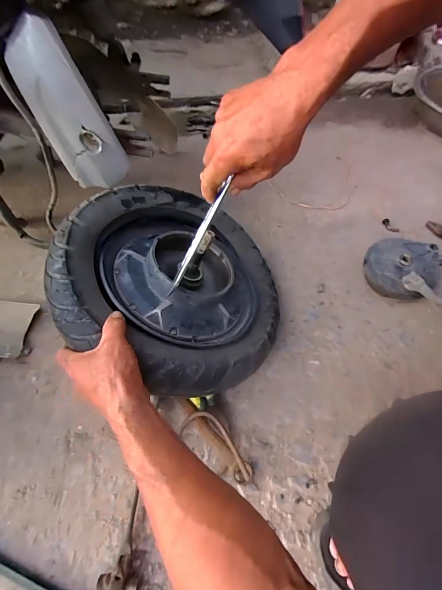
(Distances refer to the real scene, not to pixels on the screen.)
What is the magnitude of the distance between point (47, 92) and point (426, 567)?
63.2cm

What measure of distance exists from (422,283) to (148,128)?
79.5 cm

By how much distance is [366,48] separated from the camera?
9.82 inches

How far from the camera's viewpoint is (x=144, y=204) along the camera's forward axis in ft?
1.812

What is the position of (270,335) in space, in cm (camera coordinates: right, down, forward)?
(8.6, 6.8, 53.6)

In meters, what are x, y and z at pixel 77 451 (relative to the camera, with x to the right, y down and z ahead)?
(-0.230, 0.254, 0.542)

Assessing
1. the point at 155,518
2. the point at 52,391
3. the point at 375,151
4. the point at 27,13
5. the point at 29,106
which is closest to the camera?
the point at 155,518

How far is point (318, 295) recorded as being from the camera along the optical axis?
662 millimetres

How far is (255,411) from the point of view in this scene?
557 millimetres

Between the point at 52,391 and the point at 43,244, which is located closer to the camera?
the point at 52,391

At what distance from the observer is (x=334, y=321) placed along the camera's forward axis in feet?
2.060

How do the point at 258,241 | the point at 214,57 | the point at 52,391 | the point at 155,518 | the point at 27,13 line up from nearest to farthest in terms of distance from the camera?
the point at 155,518, the point at 27,13, the point at 52,391, the point at 258,241, the point at 214,57

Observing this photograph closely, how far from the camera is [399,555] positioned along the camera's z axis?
16.2cm

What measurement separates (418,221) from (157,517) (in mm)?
839

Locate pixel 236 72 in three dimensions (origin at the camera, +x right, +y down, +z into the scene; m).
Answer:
(0.068, -0.892, 1.249)

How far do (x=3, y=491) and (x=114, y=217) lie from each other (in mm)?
452

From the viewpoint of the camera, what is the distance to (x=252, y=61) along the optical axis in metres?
1.239

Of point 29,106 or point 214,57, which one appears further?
point 214,57

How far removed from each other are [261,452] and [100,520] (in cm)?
25.6

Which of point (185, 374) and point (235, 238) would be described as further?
point (235, 238)

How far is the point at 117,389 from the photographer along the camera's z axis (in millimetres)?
352

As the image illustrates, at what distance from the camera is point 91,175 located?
0.553 meters

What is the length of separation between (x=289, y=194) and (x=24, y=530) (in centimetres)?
80.2
